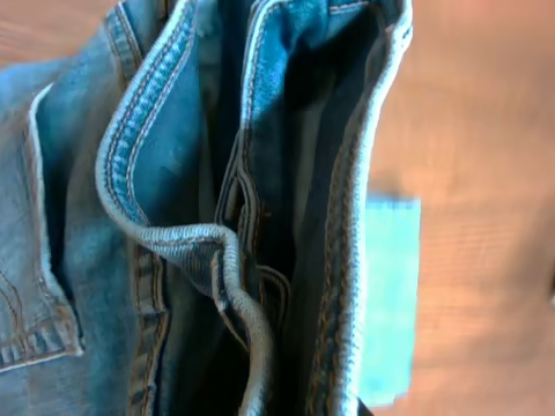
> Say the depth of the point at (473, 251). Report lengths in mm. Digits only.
414
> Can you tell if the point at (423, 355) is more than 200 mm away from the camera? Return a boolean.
True
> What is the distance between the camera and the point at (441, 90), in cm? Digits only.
38.3
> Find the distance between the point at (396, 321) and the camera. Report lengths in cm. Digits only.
37.4
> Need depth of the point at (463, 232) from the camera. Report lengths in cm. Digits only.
40.6
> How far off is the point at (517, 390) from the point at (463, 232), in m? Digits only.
0.225
